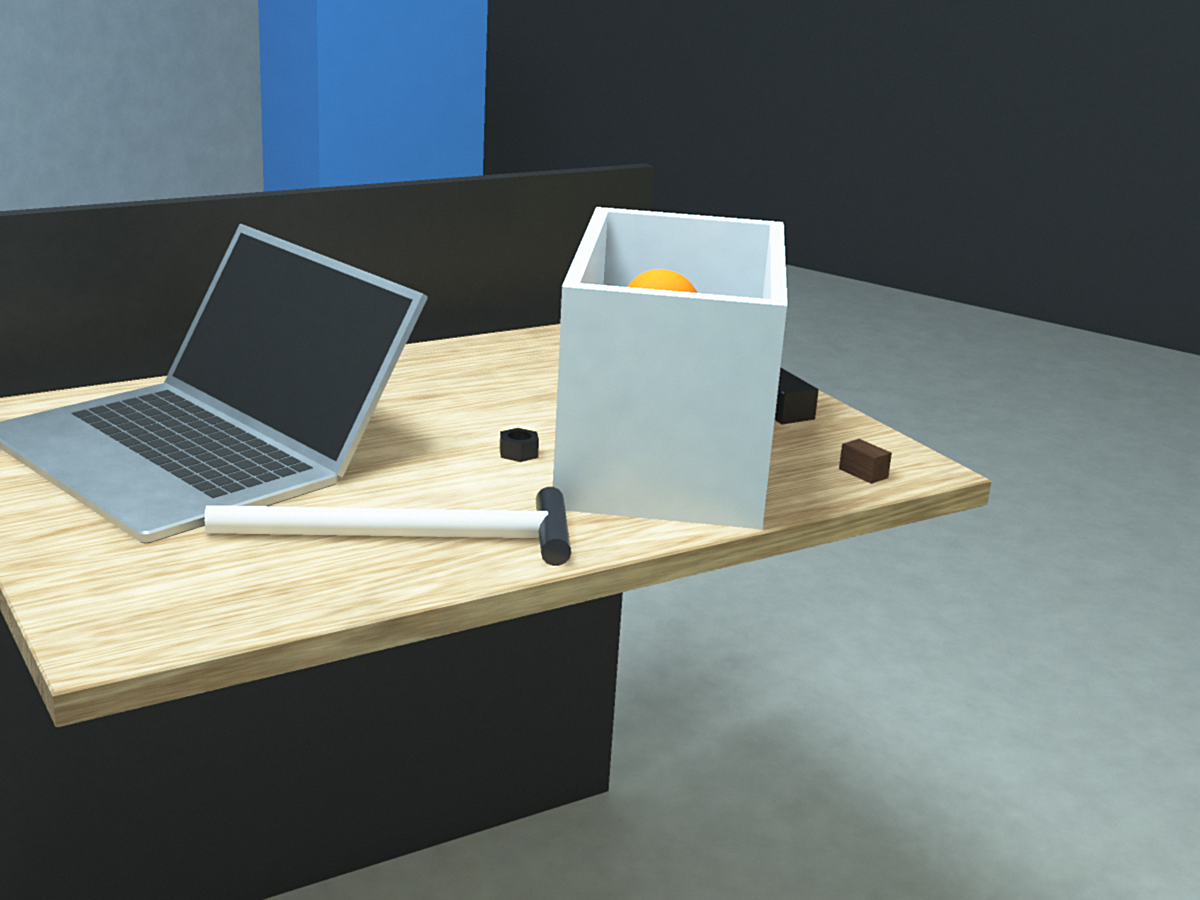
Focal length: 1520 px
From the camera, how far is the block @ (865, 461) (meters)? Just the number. 1.54
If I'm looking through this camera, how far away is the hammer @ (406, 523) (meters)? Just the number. 1.35
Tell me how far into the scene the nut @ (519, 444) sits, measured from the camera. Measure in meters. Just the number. 1.53
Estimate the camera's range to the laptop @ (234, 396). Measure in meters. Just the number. 1.58
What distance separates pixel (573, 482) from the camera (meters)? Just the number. 1.42
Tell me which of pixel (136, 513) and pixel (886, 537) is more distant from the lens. pixel (886, 537)
